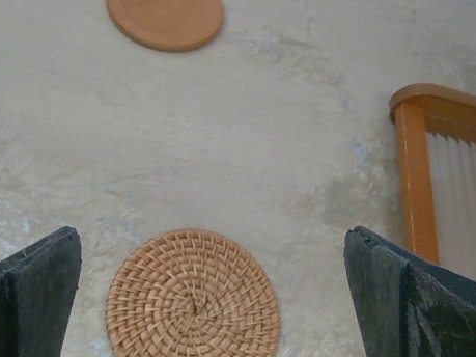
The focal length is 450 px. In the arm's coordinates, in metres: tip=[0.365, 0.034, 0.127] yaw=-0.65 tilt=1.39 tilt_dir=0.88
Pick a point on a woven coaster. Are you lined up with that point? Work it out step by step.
Woven coaster: at (191, 311)
Spot straight below the gripper: (172, 313)
Offset right in the image ≈ 0.010 m
Offset up in the image ≈ 0.001 m
Image right, in the arm's axes = (cos(yaw), sin(yaw)) = (cos(-0.65), sin(-0.65)) = (0.796, -0.605)
Image up, in the arm's axes = (-sin(yaw), cos(yaw)) = (0.605, 0.796)
Move = offset right · image right + offset up · image up = 0.010 · (0.796, -0.605) + 0.001 · (0.605, 0.796) = (0.009, -0.005) m
New position = tip + move = (0.365, 0.034) + (0.009, -0.005) = (0.374, 0.029) m
Length of the move = √(0.009² + (-0.005)²) = 0.010 m
Lined up (within 0.02 m)? 0.010 < 0.02, so yes
